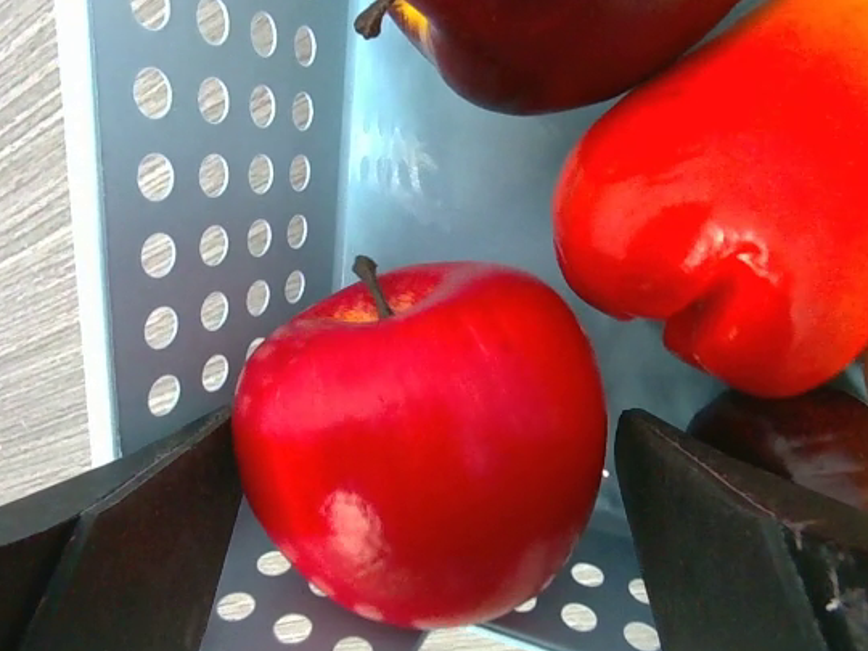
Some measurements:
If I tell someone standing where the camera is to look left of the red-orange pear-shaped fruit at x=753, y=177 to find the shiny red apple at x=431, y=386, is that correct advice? yes
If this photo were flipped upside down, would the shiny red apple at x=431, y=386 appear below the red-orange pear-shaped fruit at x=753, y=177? no
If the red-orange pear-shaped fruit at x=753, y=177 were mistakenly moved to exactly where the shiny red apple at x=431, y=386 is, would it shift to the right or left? left
